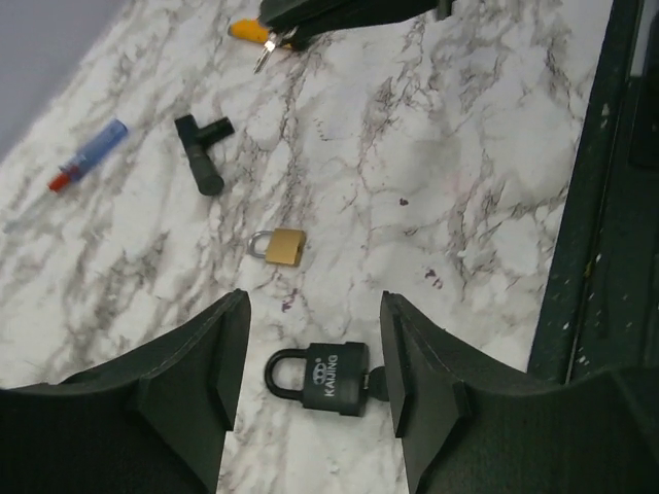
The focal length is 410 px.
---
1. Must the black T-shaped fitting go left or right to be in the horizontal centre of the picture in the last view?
right
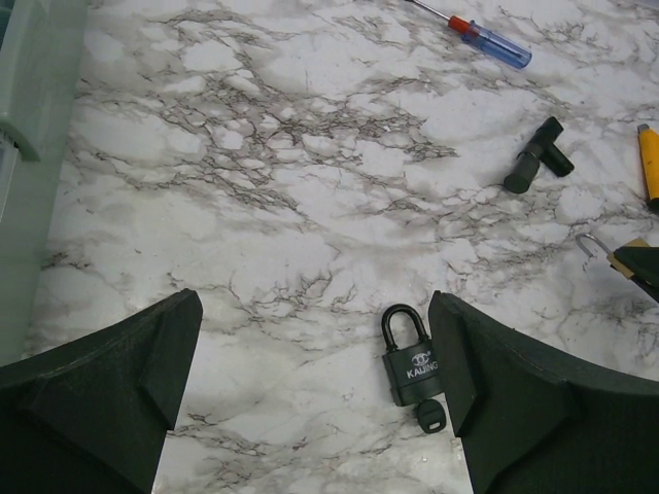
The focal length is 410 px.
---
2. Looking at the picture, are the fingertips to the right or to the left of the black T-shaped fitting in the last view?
left
